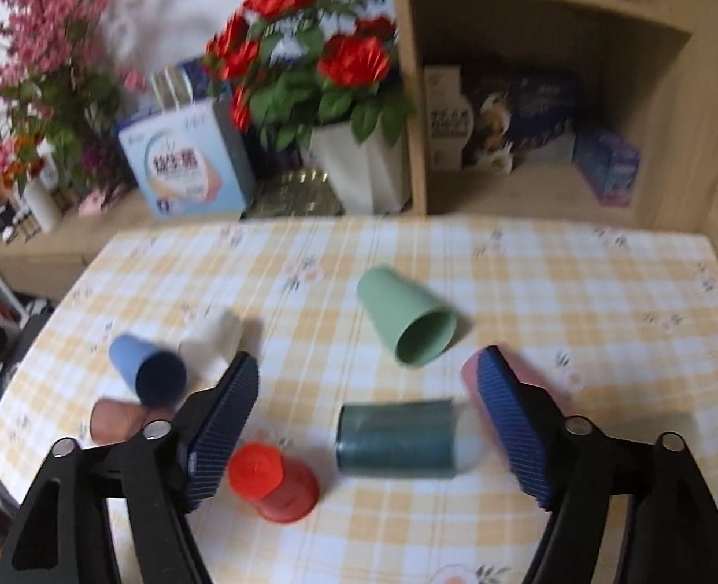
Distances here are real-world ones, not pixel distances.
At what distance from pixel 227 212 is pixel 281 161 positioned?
17.7 centimetres

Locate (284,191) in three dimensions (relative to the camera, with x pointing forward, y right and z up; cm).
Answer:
(72.6, -16.0, 21.2)

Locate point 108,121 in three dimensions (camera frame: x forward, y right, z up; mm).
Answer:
(814, -787, 512)

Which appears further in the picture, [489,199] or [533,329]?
[489,199]

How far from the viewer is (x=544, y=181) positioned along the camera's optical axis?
0.621 m

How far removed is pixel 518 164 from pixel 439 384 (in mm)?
560

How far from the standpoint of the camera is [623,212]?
0.520 m

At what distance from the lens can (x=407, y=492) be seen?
0.269 metres

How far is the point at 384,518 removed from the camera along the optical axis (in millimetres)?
255

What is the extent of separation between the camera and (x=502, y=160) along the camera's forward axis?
0.638 meters

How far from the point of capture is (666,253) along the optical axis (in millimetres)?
400

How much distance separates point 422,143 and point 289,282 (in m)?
0.264

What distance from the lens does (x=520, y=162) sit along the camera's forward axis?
2.243 ft

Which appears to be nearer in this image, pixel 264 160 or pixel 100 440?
pixel 100 440

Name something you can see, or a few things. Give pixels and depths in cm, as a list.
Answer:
- bench [573,289]: 39.4 cm
- red cup [274,483]: 22.8 cm

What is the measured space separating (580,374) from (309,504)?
290 millimetres

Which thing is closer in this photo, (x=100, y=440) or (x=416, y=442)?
(x=416, y=442)

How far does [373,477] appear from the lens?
0.260 meters
